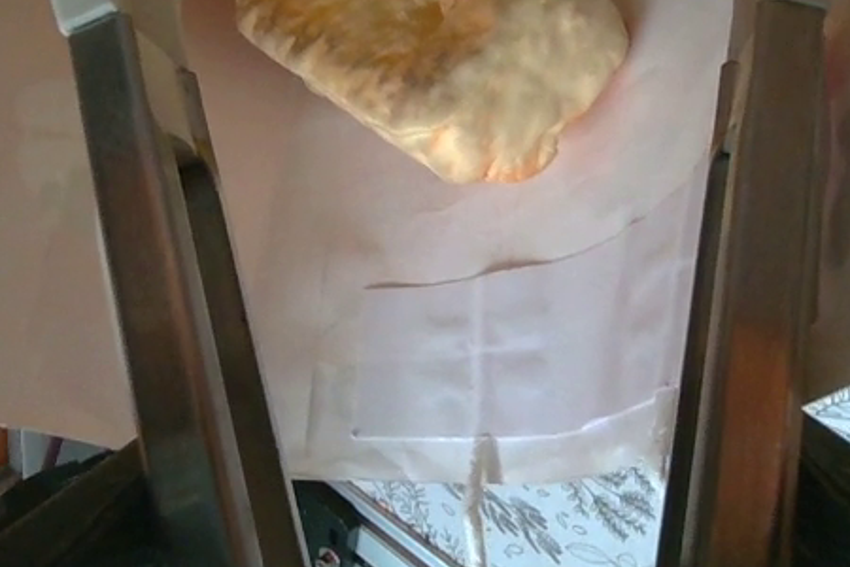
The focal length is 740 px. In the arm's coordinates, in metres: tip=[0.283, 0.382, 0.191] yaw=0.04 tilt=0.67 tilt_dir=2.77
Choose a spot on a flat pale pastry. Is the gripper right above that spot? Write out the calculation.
Flat pale pastry: pixel (441, 36)
Going straight down, the gripper lands at: (479, 421)
Gap right in the image ≈ -0.059 m
Gap up in the image ≈ 0.046 m
Image right, in the arm's axes = (cos(yaw), sin(yaw)) = (cos(0.04), sin(0.04)) = (0.999, 0.040)
Image up, in the arm's axes = (-sin(yaw), cos(yaw)) = (-0.040, 0.999)
Move = gap right × image right + gap up × image up = -0.059 × (0.999, 0.040) + 0.046 × (-0.040, 0.999) = (-0.061, 0.044) m
Target = tip + move = (0.283, 0.382) + (-0.061, 0.044) = (0.222, 0.426) m
Length of the move = √((-0.061)² + 0.044²) = 0.075 m
Lined up (within 0.02 m)? 0.075 ≥ 0.02, so no
